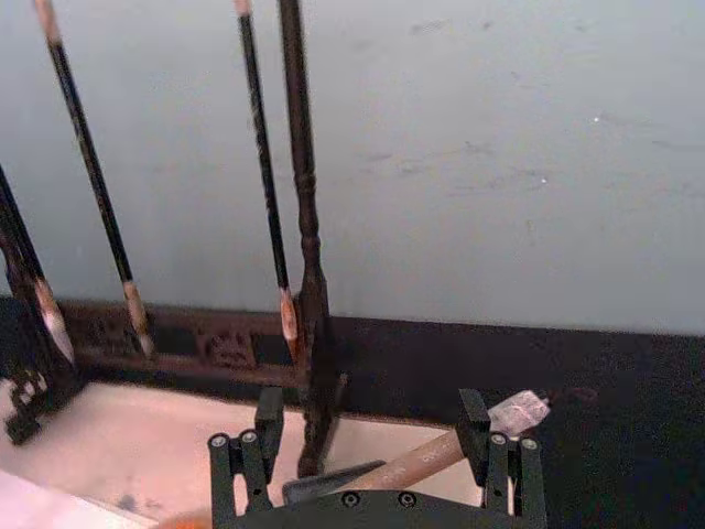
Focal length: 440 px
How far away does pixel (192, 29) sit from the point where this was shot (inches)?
15.9 inches
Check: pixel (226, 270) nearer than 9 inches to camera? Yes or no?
No
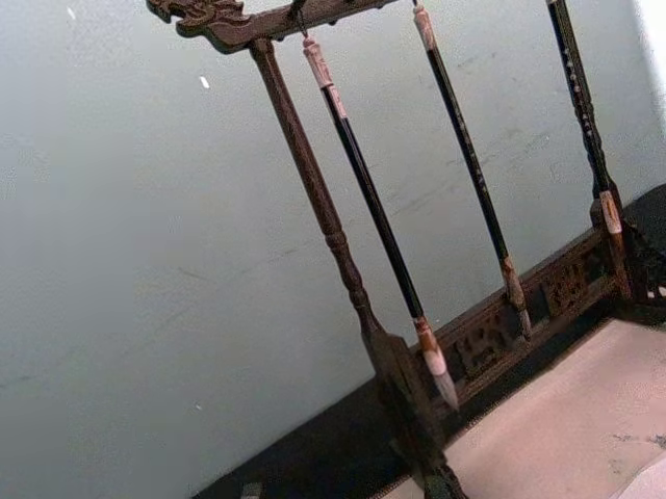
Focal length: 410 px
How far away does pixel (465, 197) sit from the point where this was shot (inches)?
18.8 inches
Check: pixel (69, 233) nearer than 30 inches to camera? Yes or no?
Yes
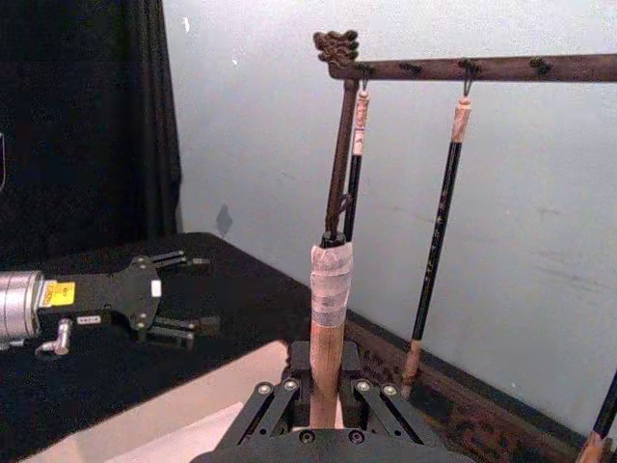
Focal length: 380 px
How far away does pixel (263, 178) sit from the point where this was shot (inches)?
28.2 inches
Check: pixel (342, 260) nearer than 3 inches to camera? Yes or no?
No
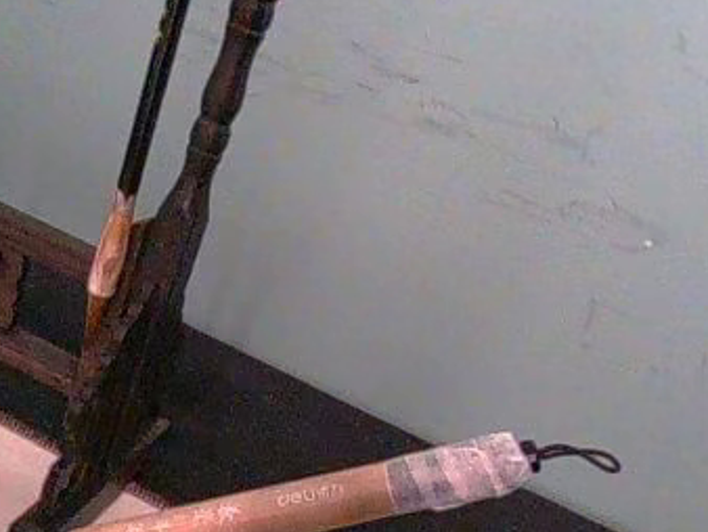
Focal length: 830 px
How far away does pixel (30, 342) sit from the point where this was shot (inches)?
12.3 inches
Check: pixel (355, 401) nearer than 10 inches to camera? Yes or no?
No
